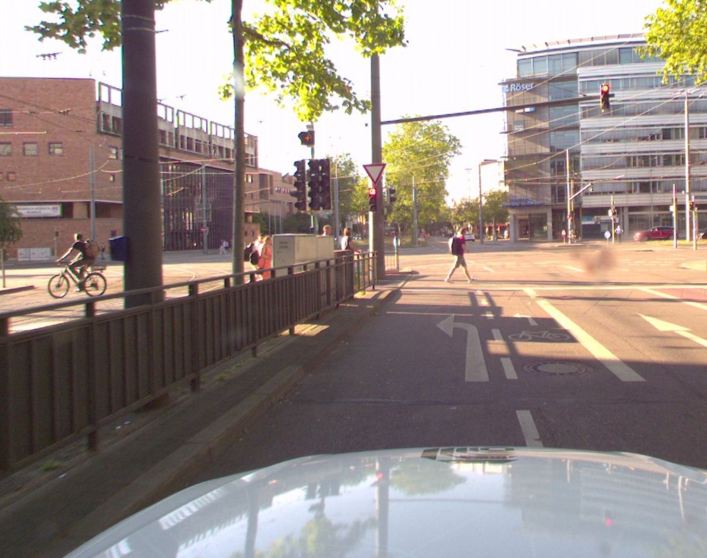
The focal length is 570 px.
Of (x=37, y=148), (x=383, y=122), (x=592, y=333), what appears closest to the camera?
(x=592, y=333)

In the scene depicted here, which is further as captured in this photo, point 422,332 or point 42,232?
point 42,232

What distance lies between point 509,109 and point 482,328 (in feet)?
39.2

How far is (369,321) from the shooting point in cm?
1007

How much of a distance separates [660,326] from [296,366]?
5.71 m

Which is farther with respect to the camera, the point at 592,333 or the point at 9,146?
the point at 9,146

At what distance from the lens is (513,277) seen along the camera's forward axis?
1854cm

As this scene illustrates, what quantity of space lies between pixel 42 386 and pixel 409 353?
4292 millimetres

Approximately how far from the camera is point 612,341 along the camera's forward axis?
7.37m

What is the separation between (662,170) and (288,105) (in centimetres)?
6696

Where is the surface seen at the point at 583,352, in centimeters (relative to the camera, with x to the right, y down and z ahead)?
(288, 92, 678)

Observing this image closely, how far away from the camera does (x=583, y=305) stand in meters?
11.2

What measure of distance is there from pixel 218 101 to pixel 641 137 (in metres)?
67.1

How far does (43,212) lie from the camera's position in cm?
7044

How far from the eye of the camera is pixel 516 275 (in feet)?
63.9

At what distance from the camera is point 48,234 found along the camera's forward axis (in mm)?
70551

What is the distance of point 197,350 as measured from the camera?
18.5ft

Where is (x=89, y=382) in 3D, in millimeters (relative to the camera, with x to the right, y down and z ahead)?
(-1662, 649, 4185)

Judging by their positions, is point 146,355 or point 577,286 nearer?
point 146,355

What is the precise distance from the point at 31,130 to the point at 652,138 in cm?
7200

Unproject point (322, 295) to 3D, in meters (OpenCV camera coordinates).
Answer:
(-0.46, 0.27, 10.46)

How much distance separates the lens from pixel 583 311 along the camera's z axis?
10.3 meters

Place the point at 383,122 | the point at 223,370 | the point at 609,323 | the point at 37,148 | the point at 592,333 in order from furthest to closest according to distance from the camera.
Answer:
the point at 37,148 > the point at 383,122 > the point at 609,323 > the point at 592,333 > the point at 223,370
